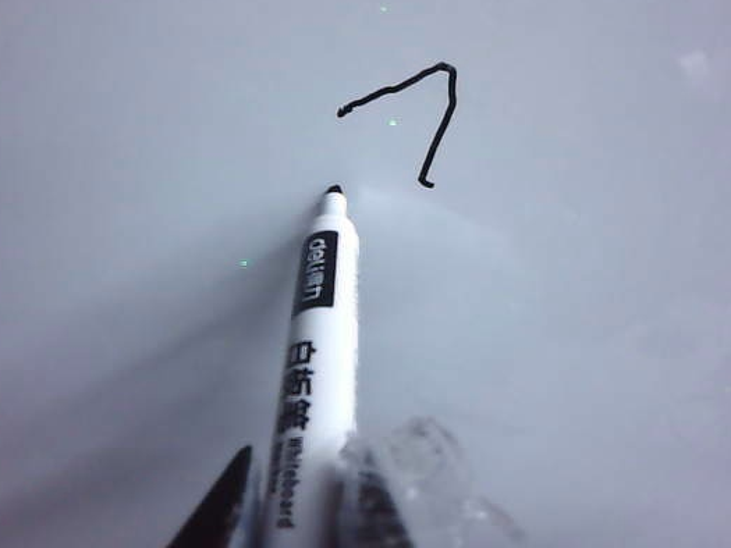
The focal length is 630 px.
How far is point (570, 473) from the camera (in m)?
0.17
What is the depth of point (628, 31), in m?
0.15
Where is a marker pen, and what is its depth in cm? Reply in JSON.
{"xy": [316, 408], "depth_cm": 10.8}
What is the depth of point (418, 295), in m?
0.18
